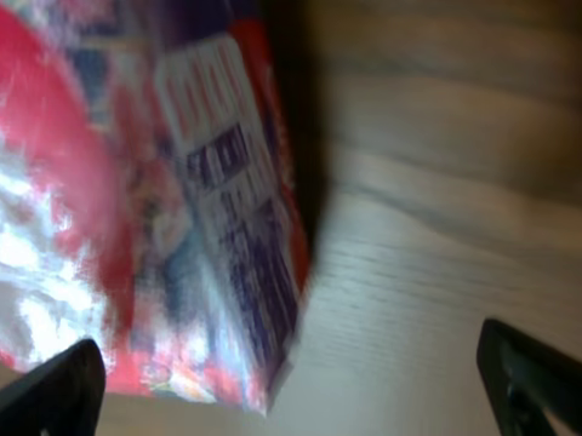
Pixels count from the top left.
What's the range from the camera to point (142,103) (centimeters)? 8.2
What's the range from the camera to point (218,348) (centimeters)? 10.4
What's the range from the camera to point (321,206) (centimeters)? 13.4
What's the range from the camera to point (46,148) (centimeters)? 8.8
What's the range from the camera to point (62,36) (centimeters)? 7.7
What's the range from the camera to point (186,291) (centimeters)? 9.9
